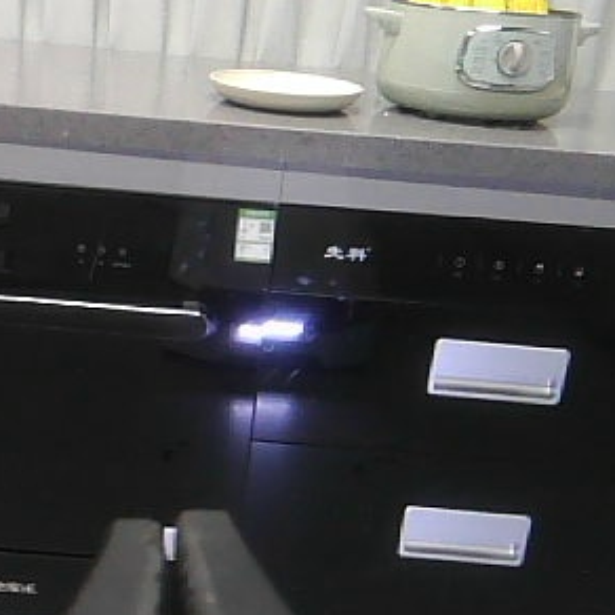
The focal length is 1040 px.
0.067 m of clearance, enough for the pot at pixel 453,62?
nope

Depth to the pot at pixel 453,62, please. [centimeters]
126.0 cm

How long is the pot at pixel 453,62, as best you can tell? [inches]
8.9 in

